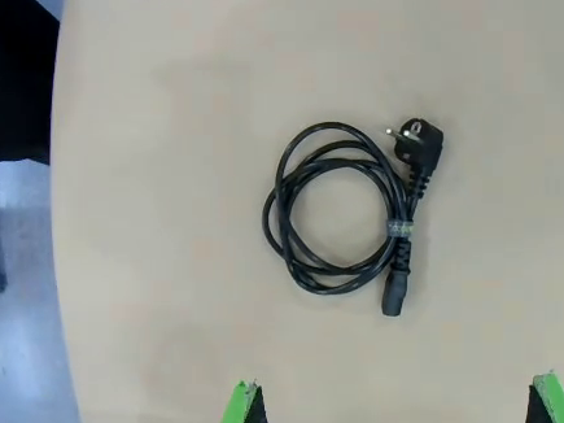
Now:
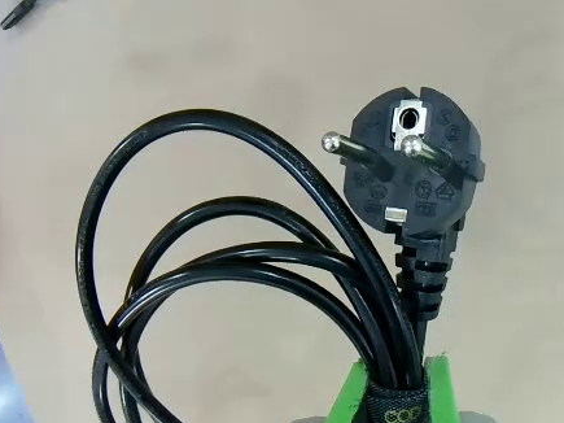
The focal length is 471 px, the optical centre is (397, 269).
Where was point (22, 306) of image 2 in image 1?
[93, 236]
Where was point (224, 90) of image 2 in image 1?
[346, 84]
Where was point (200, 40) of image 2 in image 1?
[332, 39]
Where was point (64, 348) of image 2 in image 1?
[127, 282]
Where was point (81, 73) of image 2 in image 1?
[214, 39]
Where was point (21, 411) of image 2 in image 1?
[4, 369]
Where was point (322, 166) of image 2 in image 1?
hidden
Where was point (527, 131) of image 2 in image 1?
out of view
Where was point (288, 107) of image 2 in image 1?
[397, 110]
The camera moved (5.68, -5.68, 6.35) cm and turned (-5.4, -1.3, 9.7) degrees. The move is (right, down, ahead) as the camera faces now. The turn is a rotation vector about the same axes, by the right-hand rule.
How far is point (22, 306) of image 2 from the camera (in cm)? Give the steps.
Same point in image 1: (93, 236)
Lens distortion: too large to triangulate
Depth by eye ~ 35.0 cm
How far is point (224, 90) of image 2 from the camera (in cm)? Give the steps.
Same point in image 1: (346, 84)
Lens distortion: too large to triangulate
Depth by eye ~ 29.6 cm
